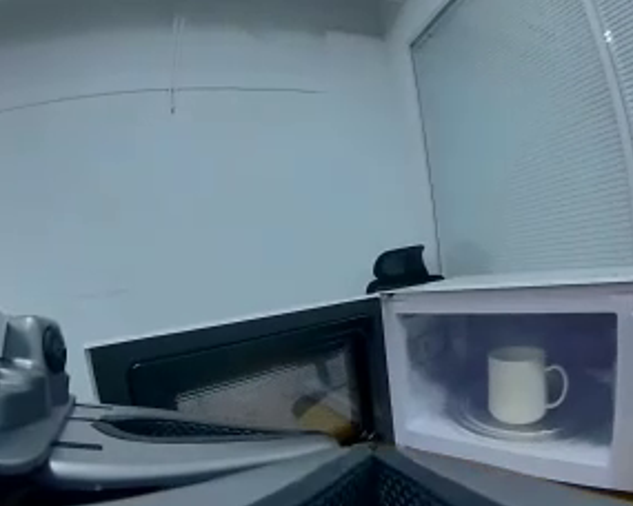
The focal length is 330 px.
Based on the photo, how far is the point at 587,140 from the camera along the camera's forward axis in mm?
931

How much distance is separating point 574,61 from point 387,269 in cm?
133.4

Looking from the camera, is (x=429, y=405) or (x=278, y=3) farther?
(x=278, y=3)

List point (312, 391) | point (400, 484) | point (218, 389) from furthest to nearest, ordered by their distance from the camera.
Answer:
point (312, 391) → point (218, 389) → point (400, 484)

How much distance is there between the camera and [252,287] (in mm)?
1889

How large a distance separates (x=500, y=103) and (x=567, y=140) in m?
0.414

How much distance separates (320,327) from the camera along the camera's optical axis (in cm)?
41.7

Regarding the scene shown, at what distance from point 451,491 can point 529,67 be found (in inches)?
62.65

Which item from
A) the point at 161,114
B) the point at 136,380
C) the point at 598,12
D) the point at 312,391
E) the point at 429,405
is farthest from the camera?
the point at 161,114

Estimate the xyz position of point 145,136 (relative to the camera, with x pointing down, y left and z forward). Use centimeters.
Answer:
(-68.0, 99.5, 186.7)

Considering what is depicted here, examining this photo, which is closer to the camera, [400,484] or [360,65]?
[400,484]

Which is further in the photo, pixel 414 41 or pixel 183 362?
pixel 414 41

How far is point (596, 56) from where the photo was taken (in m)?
0.838

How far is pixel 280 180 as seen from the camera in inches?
78.91

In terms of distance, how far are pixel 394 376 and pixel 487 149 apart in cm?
137.9

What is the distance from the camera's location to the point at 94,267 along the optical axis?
1.718 meters

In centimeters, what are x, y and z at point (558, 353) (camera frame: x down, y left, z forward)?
(13.9, -34.1, 38.5)

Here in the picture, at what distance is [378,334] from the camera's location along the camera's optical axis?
462 mm

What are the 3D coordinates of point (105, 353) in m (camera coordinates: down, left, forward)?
(0.083, 0.187, 0.269)

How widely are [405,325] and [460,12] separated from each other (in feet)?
5.991

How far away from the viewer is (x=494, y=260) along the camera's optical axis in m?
1.451

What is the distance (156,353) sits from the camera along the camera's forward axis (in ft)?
0.981

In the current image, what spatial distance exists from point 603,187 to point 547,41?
640 mm
